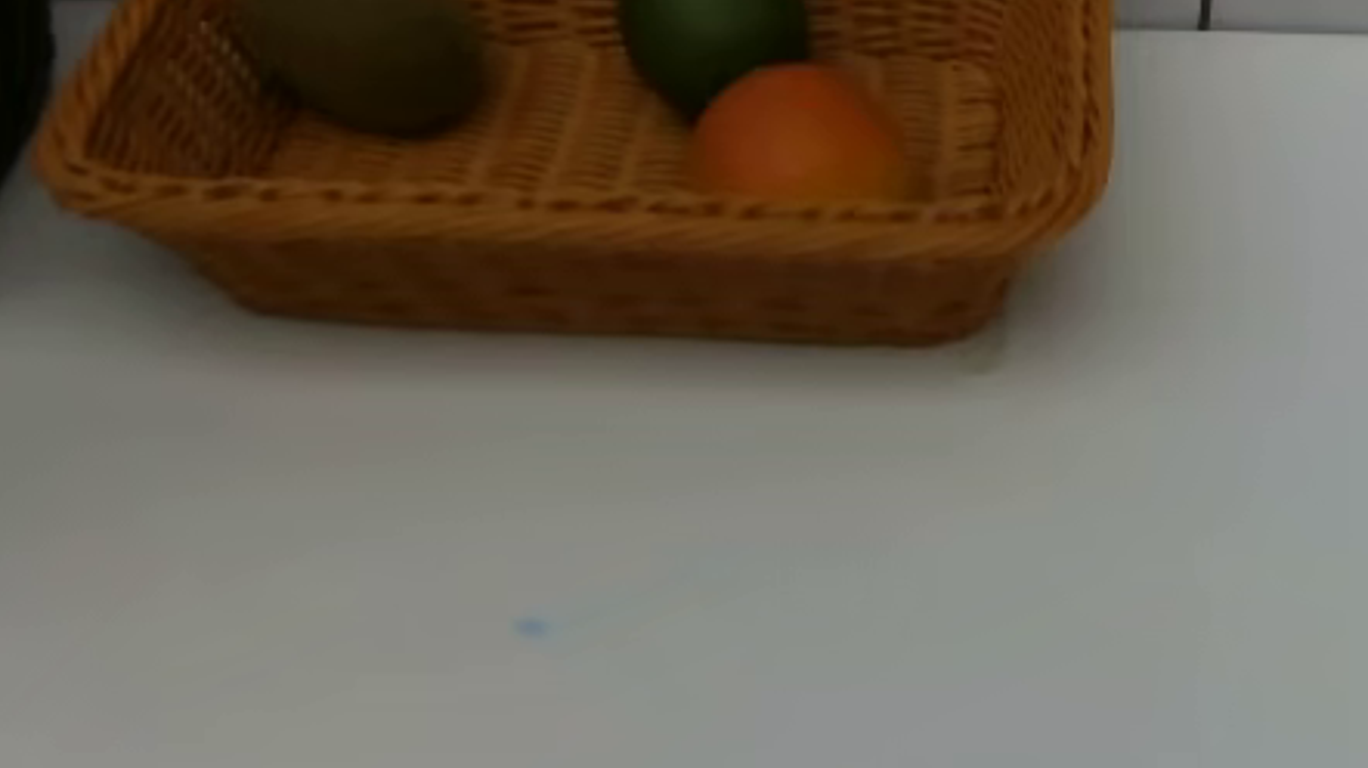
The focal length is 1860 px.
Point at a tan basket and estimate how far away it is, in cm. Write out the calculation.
Pixel: (586, 261)
Edges: (68, 77), (1111, 110)
Span in pixels = √((1111 - 68)² + (110 - 77)²) = 1044 px
True span ≈ 29.7 cm
Distance = focal length · true span / span in pixels = 1860 · 29.7 / 1044 = 52.9 cm
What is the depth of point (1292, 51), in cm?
66.6
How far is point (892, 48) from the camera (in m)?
0.642
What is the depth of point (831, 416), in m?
0.539
